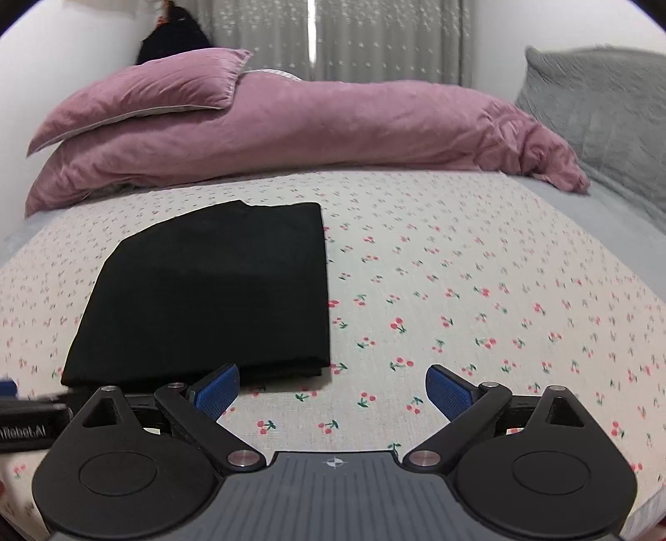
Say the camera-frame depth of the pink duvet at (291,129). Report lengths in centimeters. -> 54.6 cm.
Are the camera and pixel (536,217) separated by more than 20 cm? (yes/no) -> Yes.
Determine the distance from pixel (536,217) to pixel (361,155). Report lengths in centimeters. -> 37.2 cm.
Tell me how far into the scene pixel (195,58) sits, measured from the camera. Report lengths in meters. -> 0.509 m.
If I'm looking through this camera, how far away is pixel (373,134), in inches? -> 23.0 in.
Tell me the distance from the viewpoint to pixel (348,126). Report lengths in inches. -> 22.3 in.
